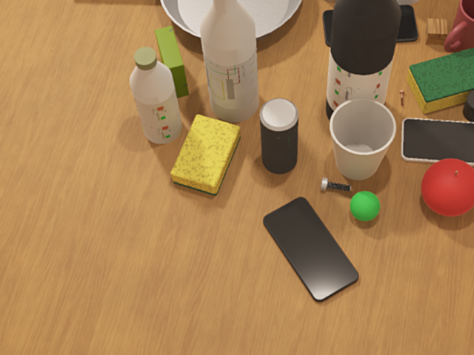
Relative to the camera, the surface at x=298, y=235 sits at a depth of 1.2 m.
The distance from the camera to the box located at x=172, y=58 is 1.3 m.
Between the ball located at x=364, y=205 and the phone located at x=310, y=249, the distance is 0.1 m.
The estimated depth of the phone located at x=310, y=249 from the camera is 1.2 m.
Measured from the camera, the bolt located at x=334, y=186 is 1.2 m away.
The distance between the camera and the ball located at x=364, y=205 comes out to 1.2 m.
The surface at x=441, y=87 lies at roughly 1.3 m from the camera.
